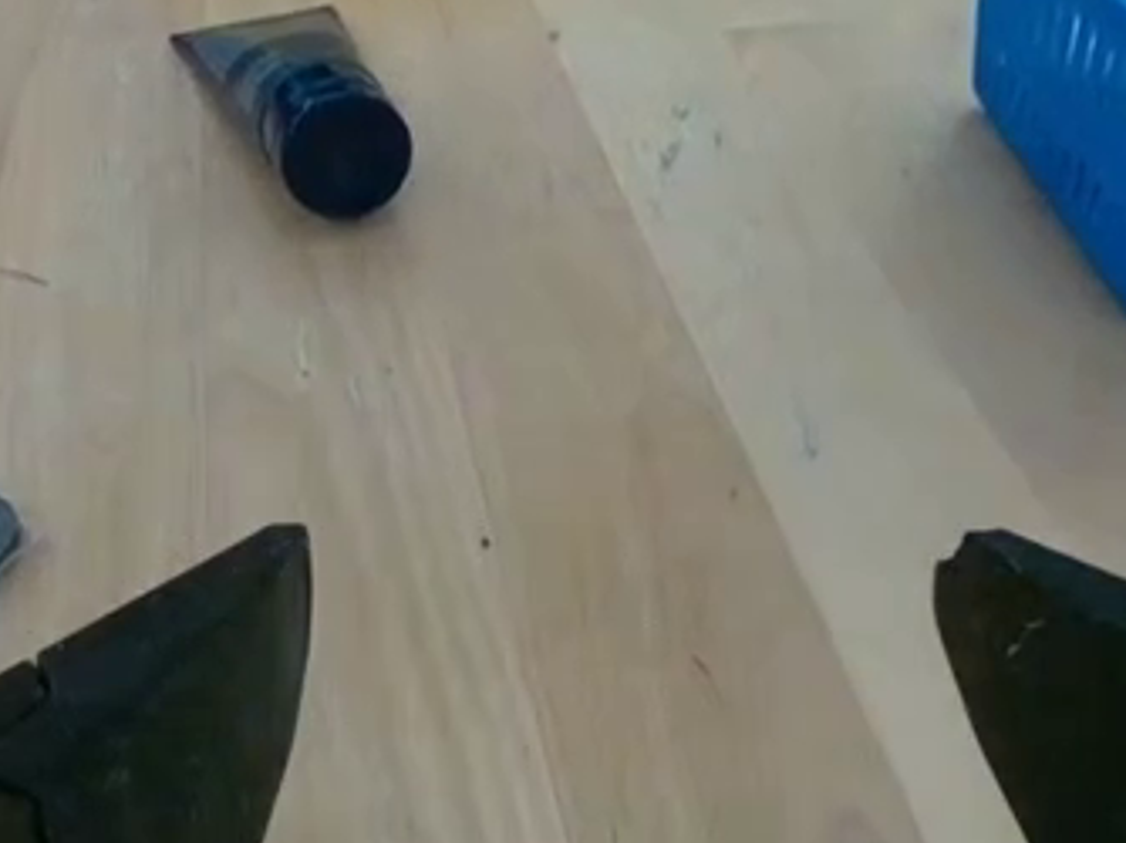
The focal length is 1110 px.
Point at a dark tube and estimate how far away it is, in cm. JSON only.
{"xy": [281, 65], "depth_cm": 24.9}
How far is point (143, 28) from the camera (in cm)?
30.5
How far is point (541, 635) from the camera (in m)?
0.170
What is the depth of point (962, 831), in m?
0.150
